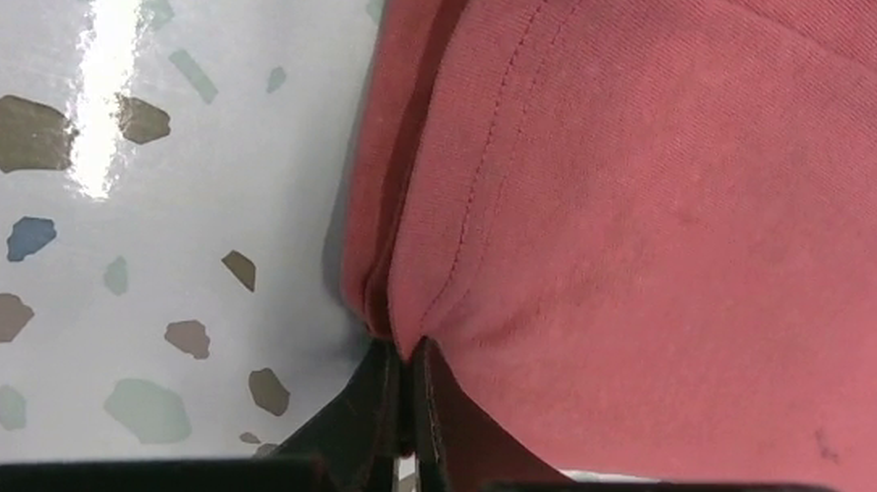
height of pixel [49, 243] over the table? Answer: It's 0 millimeters up.
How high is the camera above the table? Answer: It's 130 millimeters up.
